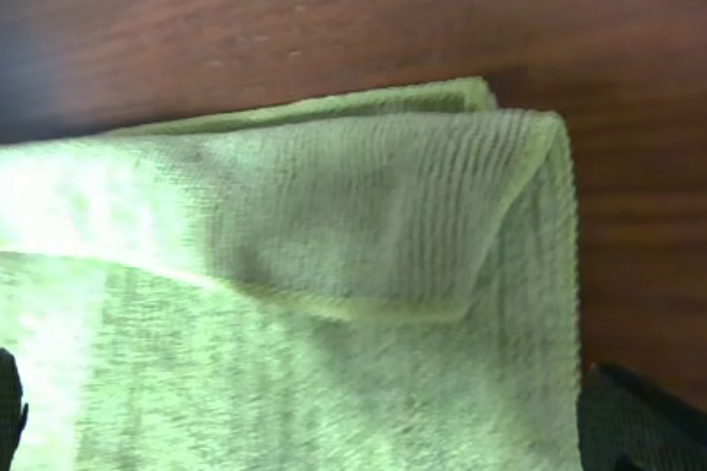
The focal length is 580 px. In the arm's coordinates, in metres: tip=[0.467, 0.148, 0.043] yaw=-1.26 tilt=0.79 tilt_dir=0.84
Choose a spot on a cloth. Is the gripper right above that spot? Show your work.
Cloth: at (268, 282)
Spot straight below the gripper: (387, 383)
Offset right in the image ≈ -0.030 m
Offset up in the image ≈ 0.024 m
Image right, in the arm's axes = (cos(yaw), sin(yaw)) = (cos(-1.26), sin(-1.26)) = (0.306, -0.952)
Image up, in the arm's axes = (-sin(yaw), cos(yaw)) = (0.952, 0.306)
Move = offset right * image right + offset up * image up = -0.030 * (0.306, -0.952) + 0.024 * (0.952, 0.306) = (0.014, 0.036) m
New position = tip + move = (0.467, 0.148) + (0.014, 0.036) = (0.481, 0.184) m
Length of the move = sqrt(0.014^2 + 0.036^2) = 0.039 m
Lined up (within 0.02 m)? 0.039 >= 0.02, so no
